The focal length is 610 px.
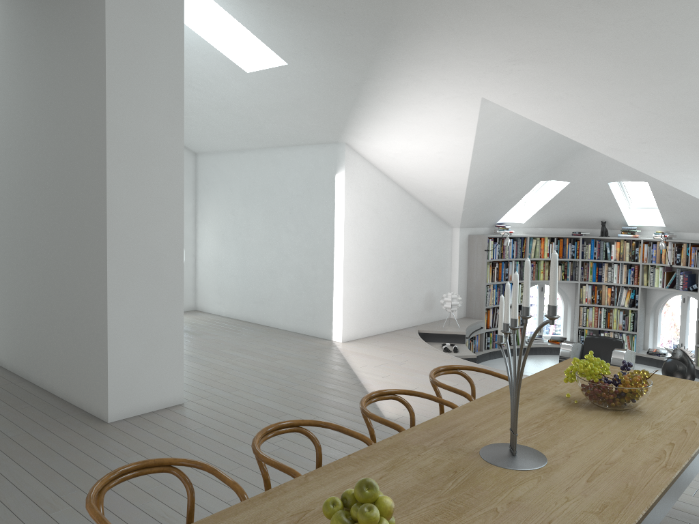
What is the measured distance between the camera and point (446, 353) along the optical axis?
746cm

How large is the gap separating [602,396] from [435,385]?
1165 mm

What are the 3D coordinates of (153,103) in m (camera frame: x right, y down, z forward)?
(-1.64, -1.17, 5.05)

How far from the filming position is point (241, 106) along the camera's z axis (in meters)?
7.68

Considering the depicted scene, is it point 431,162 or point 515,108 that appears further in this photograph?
point 431,162

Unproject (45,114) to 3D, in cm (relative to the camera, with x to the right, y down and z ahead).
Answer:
(-278, -119, 553)

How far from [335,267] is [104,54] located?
410 centimetres

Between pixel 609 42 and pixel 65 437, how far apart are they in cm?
510

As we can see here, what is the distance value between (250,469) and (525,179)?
6187mm

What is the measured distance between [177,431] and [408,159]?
175 inches

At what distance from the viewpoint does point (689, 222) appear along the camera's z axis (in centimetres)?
930

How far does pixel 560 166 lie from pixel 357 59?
4.36 meters

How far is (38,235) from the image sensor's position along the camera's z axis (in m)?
5.73

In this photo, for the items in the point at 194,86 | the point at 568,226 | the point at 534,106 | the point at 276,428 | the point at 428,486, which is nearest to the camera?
the point at 428,486

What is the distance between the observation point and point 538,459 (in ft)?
7.86

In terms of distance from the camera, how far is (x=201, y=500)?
366 centimetres

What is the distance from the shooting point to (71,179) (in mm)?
5218

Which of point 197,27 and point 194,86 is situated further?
point 194,86

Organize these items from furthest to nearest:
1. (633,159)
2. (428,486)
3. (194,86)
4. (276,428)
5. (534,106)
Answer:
(194,86)
(633,159)
(534,106)
(276,428)
(428,486)

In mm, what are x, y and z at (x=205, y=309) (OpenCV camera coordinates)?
(-2375, 1084, 10001)

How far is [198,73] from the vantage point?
23.4 feet

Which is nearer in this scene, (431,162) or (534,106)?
(534,106)

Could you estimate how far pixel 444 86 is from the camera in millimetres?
5843
